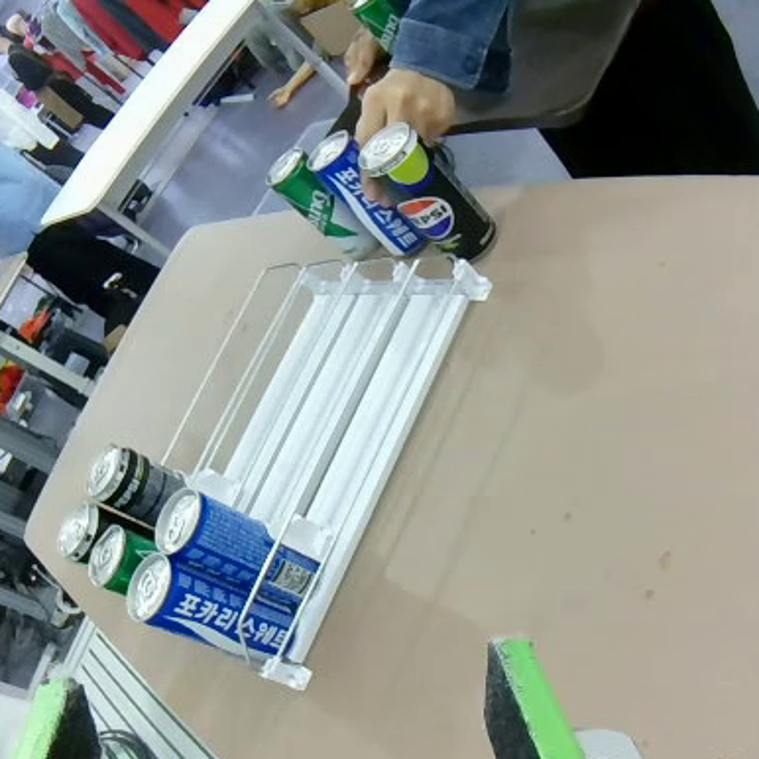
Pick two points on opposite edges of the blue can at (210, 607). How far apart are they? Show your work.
True size: about 13.0 cm
Endpoints: (130, 581), (287, 633)
Apparent size = sqrt((287 - 130)^2 + (633 - 581)^2) = 165 px
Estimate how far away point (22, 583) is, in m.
2.735
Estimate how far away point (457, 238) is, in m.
0.608
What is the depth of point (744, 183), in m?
0.459
